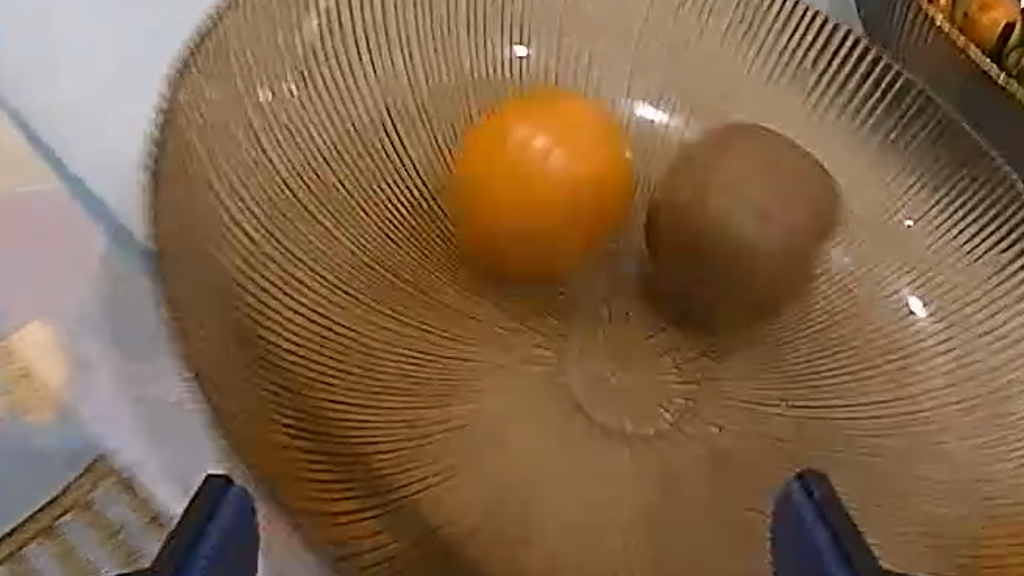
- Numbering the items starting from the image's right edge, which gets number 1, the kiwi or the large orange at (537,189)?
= the kiwi
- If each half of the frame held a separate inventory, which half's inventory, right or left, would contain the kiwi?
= right
